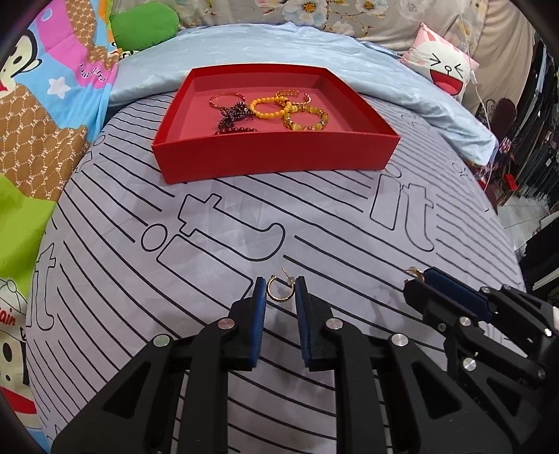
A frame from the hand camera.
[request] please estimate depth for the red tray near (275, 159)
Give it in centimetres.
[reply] 19.1 cm
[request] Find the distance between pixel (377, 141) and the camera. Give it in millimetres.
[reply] 188 mm
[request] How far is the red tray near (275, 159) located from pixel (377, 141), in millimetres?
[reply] 103 mm
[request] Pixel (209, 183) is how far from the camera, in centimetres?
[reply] 19.4 cm
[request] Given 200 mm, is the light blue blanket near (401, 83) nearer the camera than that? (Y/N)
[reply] N
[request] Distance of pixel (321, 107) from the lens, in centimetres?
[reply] 29.9 cm
